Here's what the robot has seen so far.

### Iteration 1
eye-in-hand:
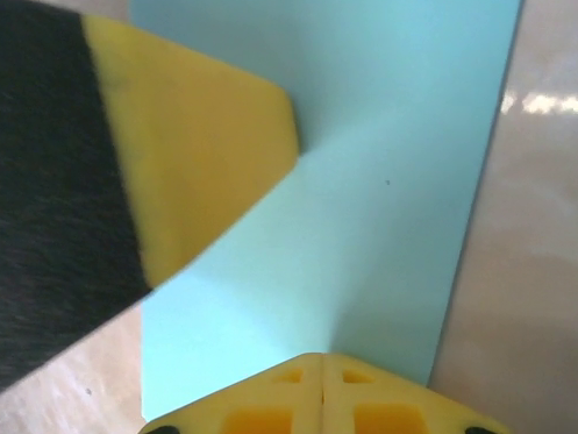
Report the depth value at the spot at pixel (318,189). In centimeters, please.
about 8.8 cm
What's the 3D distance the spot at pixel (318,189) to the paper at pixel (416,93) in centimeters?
about 2.7 cm

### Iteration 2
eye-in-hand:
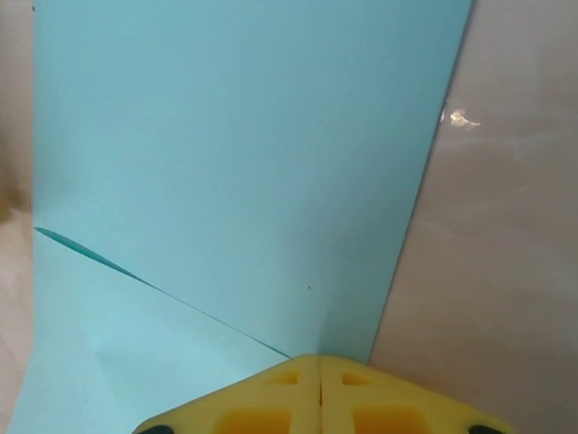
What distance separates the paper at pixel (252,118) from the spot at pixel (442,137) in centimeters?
about 3.5 cm

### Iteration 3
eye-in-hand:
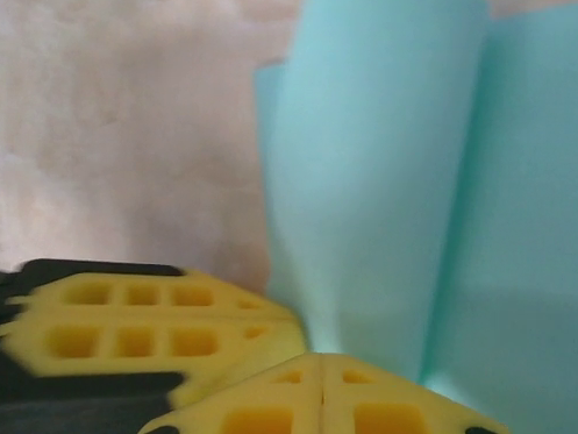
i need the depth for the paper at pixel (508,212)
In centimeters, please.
about 7.8 cm
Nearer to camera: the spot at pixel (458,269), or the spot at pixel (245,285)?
the spot at pixel (458,269)
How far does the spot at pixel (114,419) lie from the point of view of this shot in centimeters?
about 8.0 cm
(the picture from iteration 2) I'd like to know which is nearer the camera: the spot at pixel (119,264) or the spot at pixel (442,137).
the spot at pixel (442,137)
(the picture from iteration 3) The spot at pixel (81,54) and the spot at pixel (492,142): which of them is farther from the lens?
the spot at pixel (81,54)
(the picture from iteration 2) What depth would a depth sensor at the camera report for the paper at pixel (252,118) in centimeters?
about 8.5 cm
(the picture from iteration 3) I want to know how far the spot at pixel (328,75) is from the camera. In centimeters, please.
about 9.5 cm
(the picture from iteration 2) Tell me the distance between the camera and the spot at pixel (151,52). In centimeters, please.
about 9.2 cm
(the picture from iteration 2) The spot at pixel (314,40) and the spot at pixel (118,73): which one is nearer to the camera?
the spot at pixel (314,40)
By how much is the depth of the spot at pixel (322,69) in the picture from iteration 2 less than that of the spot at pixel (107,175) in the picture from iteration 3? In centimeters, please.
10.1 cm
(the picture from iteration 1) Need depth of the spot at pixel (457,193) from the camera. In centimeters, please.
about 6.9 cm
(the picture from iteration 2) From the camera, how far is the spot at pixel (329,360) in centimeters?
about 8.6 cm
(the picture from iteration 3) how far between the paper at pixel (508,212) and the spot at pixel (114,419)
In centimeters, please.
about 7.7 cm
